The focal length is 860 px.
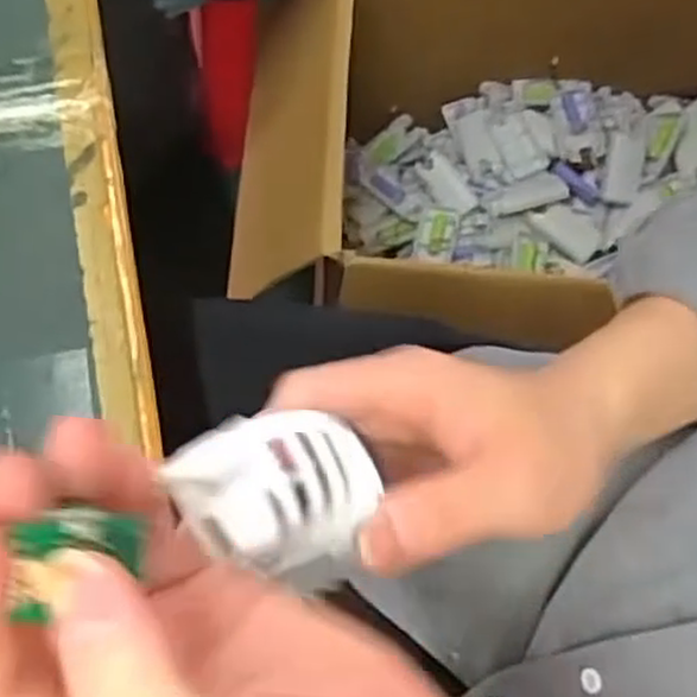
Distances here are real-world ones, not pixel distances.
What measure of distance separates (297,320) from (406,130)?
56.7cm

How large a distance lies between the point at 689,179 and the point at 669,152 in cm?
4.0

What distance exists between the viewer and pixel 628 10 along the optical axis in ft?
3.14

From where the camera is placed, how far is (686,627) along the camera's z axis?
0.41 m

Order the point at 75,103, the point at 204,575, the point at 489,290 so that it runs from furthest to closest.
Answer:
the point at 489,290, the point at 75,103, the point at 204,575

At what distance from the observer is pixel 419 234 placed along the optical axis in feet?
3.45

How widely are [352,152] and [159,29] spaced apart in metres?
0.30

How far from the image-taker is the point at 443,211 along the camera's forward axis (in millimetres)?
1033

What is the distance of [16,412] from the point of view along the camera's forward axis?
408 millimetres

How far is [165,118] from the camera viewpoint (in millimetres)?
1159

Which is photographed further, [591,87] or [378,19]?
[591,87]

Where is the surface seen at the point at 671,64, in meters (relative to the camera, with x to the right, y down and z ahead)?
(0.375, -0.335, 1.045)

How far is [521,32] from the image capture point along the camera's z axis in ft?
3.23

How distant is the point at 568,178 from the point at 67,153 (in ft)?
2.32

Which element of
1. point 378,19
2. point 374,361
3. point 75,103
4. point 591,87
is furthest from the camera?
point 591,87

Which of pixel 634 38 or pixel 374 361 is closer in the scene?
pixel 374 361

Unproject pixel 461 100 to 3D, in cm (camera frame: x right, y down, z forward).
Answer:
(13.9, -31.4, 109.1)

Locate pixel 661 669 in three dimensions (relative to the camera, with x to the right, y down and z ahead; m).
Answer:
(0.138, 0.142, 0.414)

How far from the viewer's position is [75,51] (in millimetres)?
487

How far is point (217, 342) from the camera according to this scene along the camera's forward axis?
0.63 meters

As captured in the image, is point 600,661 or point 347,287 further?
point 347,287

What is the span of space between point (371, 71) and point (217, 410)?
571 mm

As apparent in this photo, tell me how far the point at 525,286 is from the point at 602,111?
0.47 m
